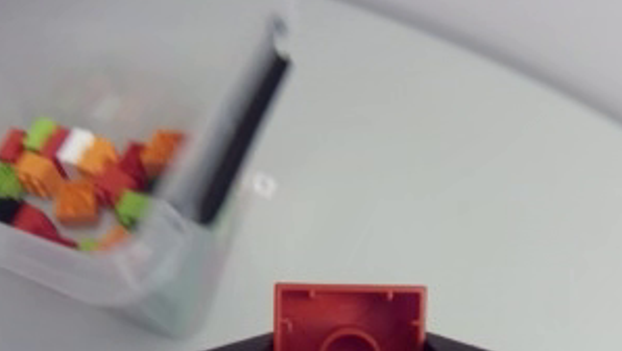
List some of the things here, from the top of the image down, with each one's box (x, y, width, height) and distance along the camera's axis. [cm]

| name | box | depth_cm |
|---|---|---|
| green toy block | [23, 117, 35, 36] | 33.5 |
| orange toy block | [140, 130, 46, 48] | 31.9 |
| orange toy block | [77, 136, 42, 42] | 33.0 |
| orange toy block | [15, 153, 48, 45] | 31.4 |
| orange toy block | [94, 165, 44, 42] | 32.0 |
| orange toy block | [54, 180, 44, 48] | 31.2 |
| green toy block | [115, 190, 35, 40] | 30.6 |

